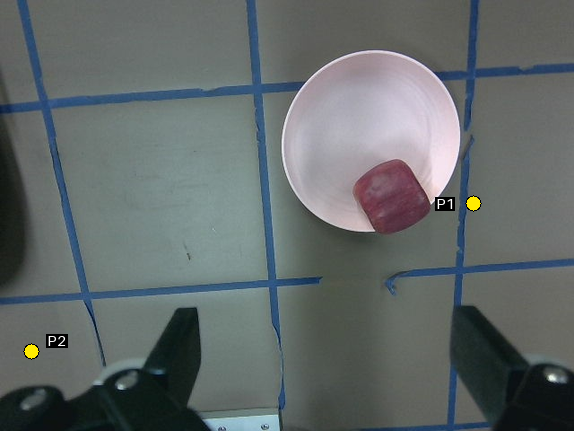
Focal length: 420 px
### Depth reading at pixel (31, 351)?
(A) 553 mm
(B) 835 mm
A

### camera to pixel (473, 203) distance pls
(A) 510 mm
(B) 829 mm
A

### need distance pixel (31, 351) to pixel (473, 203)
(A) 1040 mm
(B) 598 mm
B

